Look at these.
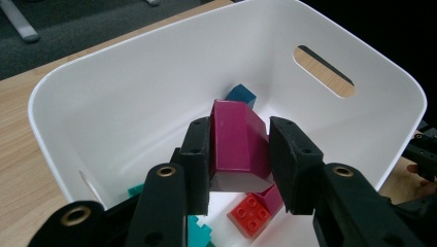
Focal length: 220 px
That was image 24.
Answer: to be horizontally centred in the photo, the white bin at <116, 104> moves right.
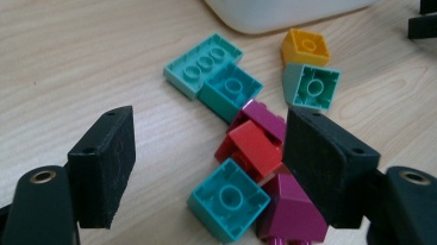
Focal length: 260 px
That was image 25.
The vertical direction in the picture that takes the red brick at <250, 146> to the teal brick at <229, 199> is down.
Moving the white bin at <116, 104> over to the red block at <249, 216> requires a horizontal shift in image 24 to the right.
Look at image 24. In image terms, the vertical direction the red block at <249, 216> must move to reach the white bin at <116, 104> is up.
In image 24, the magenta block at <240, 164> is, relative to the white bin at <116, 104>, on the right.
